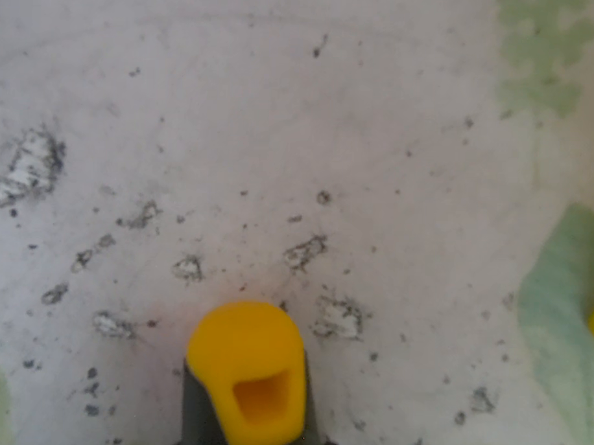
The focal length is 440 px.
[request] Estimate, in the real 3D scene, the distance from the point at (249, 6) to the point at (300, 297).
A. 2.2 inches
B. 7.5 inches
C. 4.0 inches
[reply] A.
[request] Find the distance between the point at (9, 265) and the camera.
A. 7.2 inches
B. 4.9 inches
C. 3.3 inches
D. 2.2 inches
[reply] C.
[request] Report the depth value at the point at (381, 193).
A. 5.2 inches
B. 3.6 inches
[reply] B.
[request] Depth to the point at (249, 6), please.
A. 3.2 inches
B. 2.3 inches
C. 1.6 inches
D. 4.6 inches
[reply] A.
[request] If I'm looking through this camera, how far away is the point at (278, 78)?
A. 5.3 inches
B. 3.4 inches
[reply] B.
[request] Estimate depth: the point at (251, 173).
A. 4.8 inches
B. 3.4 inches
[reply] B.
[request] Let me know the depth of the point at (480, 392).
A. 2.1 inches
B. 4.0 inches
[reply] B.
